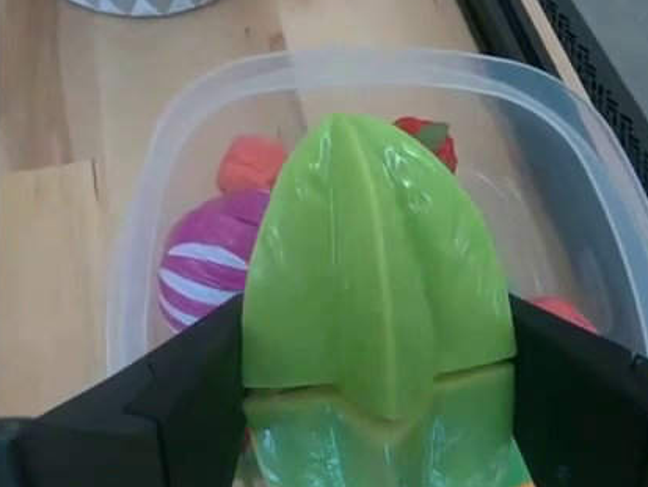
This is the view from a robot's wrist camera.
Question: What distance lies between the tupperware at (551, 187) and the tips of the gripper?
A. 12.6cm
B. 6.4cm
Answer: A

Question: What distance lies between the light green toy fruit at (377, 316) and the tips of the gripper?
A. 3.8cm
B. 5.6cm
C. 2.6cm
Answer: C

